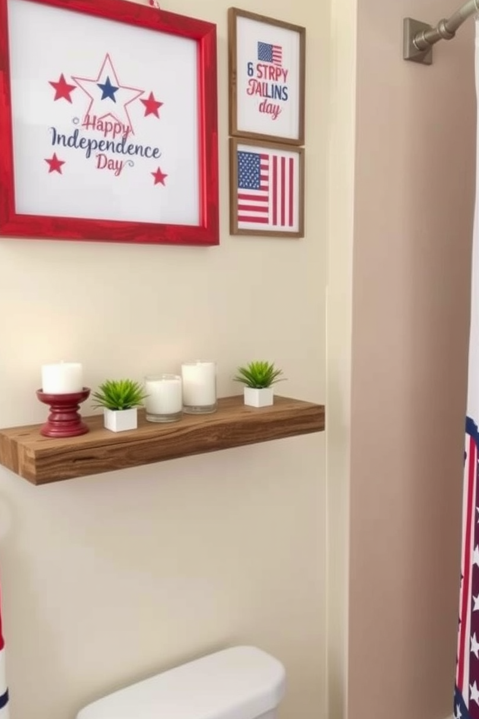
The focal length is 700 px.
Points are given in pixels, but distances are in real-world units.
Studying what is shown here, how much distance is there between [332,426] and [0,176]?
81cm

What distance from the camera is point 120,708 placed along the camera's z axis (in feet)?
3.84

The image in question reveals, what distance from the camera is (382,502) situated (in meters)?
1.51

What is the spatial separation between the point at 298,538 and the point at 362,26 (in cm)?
105

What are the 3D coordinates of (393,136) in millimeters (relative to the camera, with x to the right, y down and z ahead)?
(322, -463, 1461)

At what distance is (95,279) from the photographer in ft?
3.92

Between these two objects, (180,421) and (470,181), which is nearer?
(180,421)

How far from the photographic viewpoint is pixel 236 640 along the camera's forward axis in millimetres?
1407

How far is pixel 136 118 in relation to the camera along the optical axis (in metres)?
1.21

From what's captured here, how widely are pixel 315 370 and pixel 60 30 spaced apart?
0.79 metres

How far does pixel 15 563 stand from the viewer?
3.73ft

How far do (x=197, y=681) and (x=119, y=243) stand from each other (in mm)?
788

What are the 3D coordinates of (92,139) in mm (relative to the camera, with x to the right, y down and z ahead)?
(-241, -361, 1164)

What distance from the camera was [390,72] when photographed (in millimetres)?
1442

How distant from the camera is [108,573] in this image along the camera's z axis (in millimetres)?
1236

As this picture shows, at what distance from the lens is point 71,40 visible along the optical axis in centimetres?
113

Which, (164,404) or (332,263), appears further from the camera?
(332,263)

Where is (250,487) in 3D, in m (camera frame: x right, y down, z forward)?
(0.02, 0.26, 1.41)

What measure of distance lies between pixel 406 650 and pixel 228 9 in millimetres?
1408

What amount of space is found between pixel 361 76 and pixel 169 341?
0.65 meters
